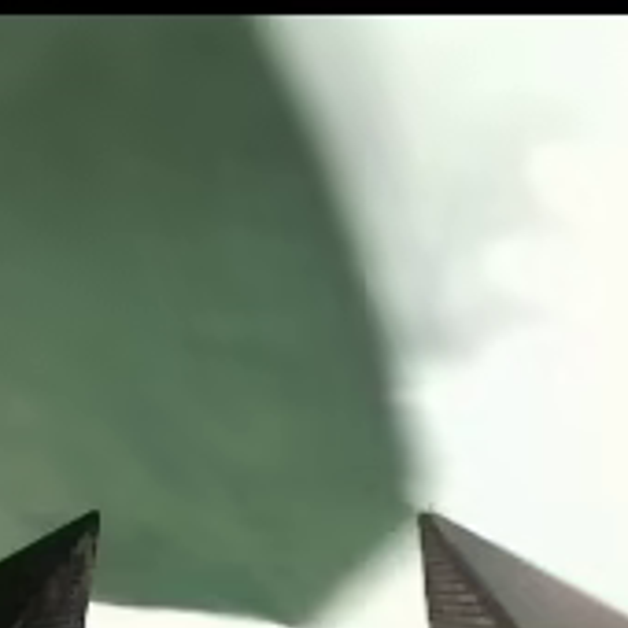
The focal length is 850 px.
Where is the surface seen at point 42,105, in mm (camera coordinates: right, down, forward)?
(-69, -53, 215)

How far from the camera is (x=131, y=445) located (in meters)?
0.262

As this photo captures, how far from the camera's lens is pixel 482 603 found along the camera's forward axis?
15.8 cm

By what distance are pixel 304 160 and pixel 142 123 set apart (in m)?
0.043

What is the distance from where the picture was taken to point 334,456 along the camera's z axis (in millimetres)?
227

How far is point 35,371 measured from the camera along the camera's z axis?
0.873 ft

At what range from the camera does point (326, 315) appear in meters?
0.206

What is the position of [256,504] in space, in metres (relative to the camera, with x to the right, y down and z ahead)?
(-0.017, 0.057, 0.250)

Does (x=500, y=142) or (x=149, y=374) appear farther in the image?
(x=149, y=374)

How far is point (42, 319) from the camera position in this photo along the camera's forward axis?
0.829 feet

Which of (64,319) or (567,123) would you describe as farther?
(64,319)

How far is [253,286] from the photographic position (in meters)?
0.212

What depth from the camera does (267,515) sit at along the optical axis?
25.0cm

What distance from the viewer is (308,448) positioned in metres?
0.230

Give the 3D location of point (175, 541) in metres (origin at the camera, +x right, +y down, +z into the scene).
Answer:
(-0.046, 0.076, 0.276)

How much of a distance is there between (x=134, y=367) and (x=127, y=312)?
19mm

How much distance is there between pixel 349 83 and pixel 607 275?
0.212ft

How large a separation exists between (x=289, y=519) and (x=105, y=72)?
133 mm

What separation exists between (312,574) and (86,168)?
5.33 inches

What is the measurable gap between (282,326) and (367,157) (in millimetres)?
51
